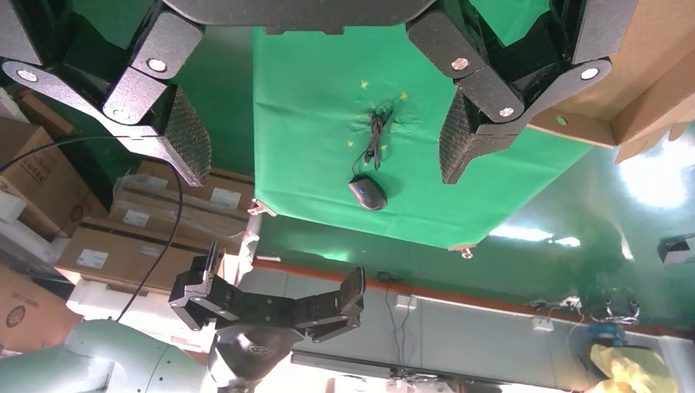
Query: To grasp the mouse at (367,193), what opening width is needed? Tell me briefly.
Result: The breadth of the mouse at (367,193) is about 6.0 centimetres.
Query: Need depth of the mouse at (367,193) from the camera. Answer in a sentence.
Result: The distance between the camera and the mouse at (367,193) comes out to 76.1 centimetres.
